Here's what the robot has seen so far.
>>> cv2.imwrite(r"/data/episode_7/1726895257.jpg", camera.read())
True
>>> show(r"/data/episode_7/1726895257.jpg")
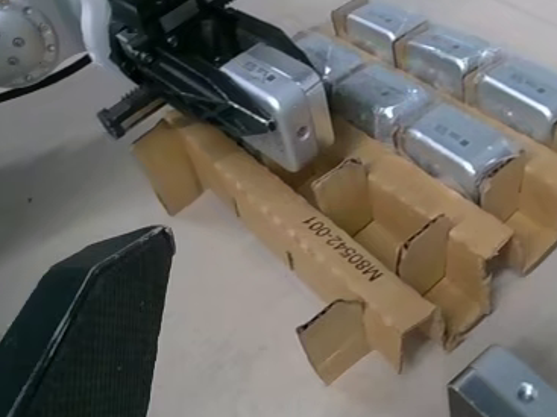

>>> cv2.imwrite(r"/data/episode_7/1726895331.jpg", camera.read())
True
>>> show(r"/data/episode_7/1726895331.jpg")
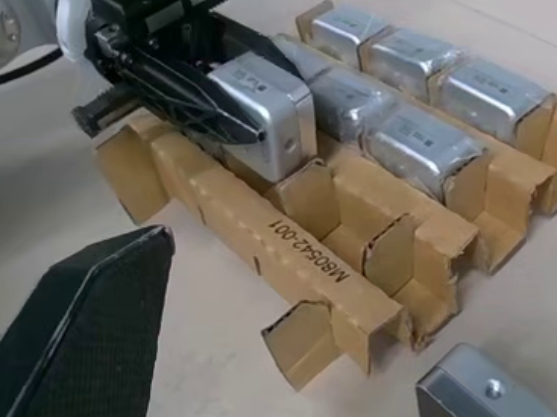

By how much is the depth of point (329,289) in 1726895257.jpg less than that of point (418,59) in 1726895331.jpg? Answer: 4.6 cm
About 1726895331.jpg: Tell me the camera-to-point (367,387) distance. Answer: 23.2 cm
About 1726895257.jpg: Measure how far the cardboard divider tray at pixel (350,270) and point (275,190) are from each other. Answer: 6.0 cm
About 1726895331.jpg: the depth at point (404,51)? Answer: 29.5 cm
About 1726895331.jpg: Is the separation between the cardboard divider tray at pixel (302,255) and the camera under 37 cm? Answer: yes
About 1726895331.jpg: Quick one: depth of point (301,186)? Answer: 24.9 cm
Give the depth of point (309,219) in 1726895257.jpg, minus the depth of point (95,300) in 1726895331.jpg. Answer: 17.6 cm
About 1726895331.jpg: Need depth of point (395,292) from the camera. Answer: 23.6 cm
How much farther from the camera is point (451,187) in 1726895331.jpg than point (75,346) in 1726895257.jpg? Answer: 16.3 cm
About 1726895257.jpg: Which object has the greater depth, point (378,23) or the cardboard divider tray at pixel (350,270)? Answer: point (378,23)
